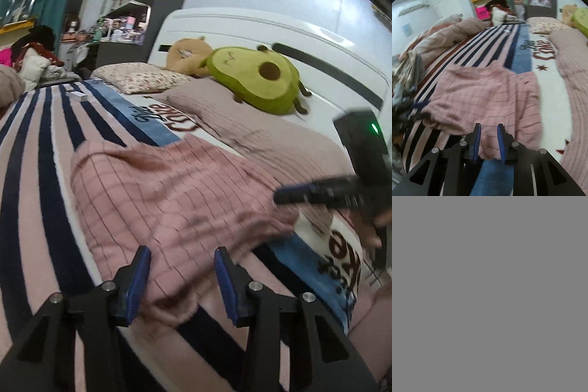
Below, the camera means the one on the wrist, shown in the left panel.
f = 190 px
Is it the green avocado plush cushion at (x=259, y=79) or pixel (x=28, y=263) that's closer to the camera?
Pixel (x=28, y=263).

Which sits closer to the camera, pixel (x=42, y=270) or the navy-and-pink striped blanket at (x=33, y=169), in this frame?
Pixel (x=42, y=270).

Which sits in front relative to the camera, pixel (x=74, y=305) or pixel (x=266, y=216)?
Pixel (x=74, y=305).

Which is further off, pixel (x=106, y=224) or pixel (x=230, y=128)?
Pixel (x=230, y=128).

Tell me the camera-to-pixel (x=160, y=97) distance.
~606 millimeters.

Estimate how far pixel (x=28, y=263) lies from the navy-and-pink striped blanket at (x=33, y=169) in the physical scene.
~178 millimeters.

